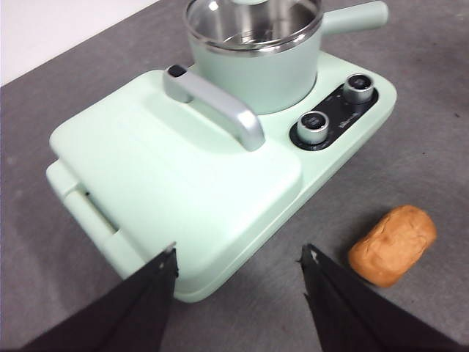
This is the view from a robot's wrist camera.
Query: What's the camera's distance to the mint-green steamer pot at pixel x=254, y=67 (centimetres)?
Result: It's roughly 35.3 cm from the lens.
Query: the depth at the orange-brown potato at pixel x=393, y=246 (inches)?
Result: 12.2 in.
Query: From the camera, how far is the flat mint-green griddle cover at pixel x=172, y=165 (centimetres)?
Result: That's 32.8 cm.
